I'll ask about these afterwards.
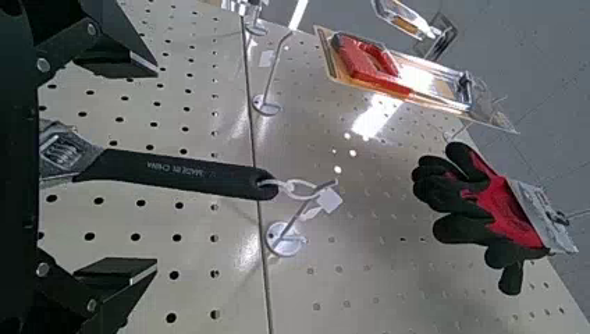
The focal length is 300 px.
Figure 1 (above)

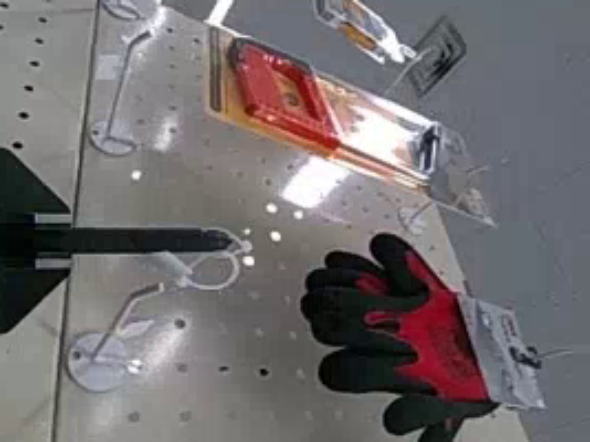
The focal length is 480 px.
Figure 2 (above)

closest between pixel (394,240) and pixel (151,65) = pixel (394,240)
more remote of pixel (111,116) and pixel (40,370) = pixel (111,116)
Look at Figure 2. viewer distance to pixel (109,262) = 0.30 m
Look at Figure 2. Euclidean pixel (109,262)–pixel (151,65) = 0.22 m
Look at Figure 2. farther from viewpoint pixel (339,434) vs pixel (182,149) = pixel (182,149)
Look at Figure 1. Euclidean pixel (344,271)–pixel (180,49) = 0.32 m
